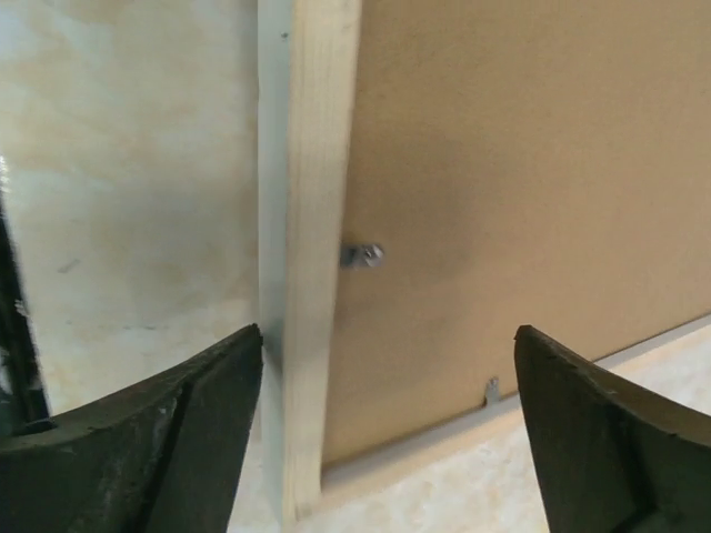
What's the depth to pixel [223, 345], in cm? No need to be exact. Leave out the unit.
13
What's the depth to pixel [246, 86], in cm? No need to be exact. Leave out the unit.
14
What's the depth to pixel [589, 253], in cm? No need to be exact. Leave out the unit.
22
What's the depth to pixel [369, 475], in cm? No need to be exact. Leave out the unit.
21
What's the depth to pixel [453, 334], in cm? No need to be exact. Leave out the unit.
20
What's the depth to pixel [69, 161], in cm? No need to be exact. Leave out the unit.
13
